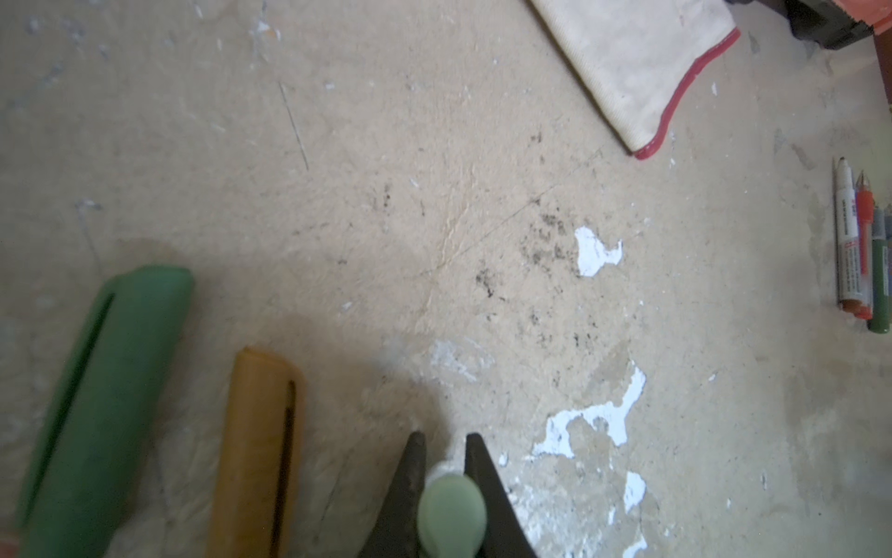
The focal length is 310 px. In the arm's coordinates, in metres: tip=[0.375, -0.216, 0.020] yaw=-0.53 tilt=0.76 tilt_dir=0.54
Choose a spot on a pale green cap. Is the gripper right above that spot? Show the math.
Pale green cap: at (450, 516)
Going straight down, the gripper lands at: (437, 446)
Gap right in the image ≈ -0.015 m, after correcting for the viewing angle (in raw pixels, the point is right of the landing spot)
Gap up in the image ≈ 0.003 m
Image right, in the arm's axes = (cos(yaw), sin(yaw)) = (cos(-0.53), sin(-0.53)) = (0.863, -0.506)
Image up, in the arm's axes = (-sin(yaw), cos(yaw)) = (0.506, 0.863)
Move = gap right × image right + gap up × image up = -0.015 × (0.863, -0.506) + 0.003 × (0.506, 0.863) = (-0.011, 0.010) m
New position = tip + move = (0.375, -0.216) + (-0.011, 0.010) = (0.364, -0.206) m
Length of the move = √((-0.011)² + 0.010²) = 0.015 m
Lined up (within 0.02 m)? 0.015 < 0.02, so yes
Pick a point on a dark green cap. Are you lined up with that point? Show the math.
Dark green cap: at (106, 411)
Going straight down, the gripper lands at: (437, 446)
Gap right in the image ≈ -0.077 m
Gap up in the image ≈ 0.020 m
Image right, in the arm's axes = (cos(yaw), sin(yaw)) = (cos(-0.53), sin(-0.53)) = (0.863, -0.506)
Image up, in the arm's axes = (-sin(yaw), cos(yaw)) = (0.506, 0.863)
Move = gap right × image right + gap up × image up = -0.077 × (0.863, -0.506) + 0.020 × (0.506, 0.863) = (-0.056, 0.056) m
New position = tip + move = (0.375, -0.216) + (-0.056, 0.056) = (0.319, -0.160) m
Length of the move = √((-0.056)² + 0.056²) = 0.079 m
Lined up (within 0.02 m)? 0.079 ≥ 0.02, so no
